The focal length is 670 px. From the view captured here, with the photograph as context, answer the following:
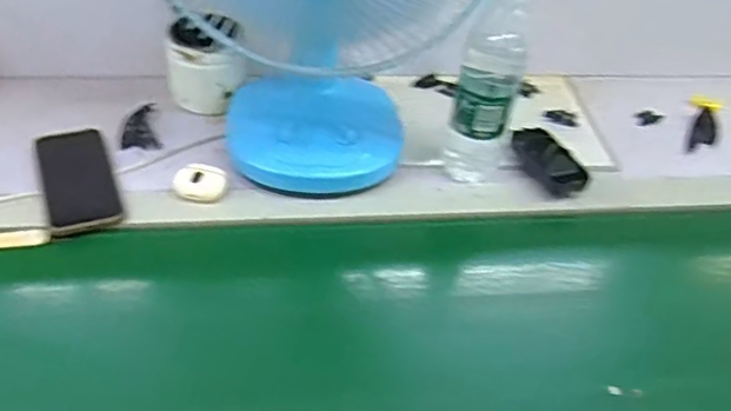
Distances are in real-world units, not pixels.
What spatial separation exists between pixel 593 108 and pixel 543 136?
0.149 m

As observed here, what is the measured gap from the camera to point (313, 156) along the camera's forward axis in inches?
28.06

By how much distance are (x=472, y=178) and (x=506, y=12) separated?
19.7 centimetres

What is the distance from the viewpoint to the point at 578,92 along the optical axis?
0.947 meters

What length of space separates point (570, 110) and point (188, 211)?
1.679 feet

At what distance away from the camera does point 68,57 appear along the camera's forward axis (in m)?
0.815

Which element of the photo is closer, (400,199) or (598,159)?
(400,199)

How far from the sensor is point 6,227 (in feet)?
2.193

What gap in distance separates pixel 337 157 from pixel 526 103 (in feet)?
1.083

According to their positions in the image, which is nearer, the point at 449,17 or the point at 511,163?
the point at 449,17

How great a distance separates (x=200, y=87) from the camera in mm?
808

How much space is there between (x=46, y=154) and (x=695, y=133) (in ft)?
2.611

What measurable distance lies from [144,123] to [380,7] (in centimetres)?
33.7

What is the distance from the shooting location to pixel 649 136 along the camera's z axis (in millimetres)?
881

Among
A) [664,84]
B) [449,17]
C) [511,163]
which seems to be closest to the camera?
[449,17]

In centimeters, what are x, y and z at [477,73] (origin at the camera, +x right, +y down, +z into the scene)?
(11.3, -13.3, 70.3)

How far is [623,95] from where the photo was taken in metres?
0.942

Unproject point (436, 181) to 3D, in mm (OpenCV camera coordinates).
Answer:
(79, -25, 762)

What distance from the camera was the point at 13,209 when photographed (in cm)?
67.1

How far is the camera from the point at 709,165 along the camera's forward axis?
0.839 meters

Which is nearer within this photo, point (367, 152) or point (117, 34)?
point (367, 152)

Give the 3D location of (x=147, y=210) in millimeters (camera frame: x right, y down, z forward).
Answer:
(-227, 5, 686)

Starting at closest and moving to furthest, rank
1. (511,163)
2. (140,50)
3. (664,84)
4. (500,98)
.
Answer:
1. (500,98)
2. (511,163)
3. (140,50)
4. (664,84)
